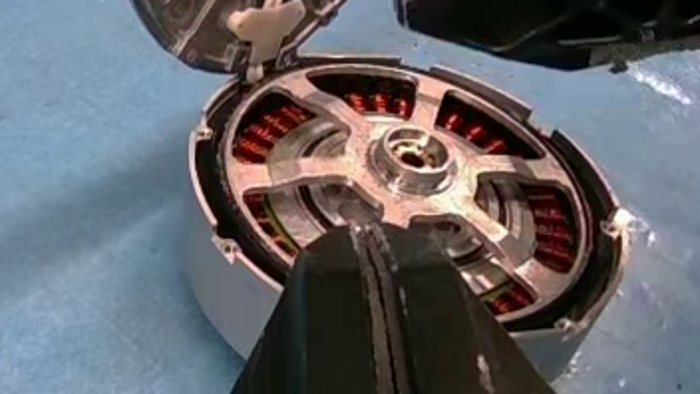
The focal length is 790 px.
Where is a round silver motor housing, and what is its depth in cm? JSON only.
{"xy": [239, 259], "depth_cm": 14.4}
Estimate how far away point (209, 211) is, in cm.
15.2
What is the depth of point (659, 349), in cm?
19.1
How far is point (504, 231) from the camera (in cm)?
16.3
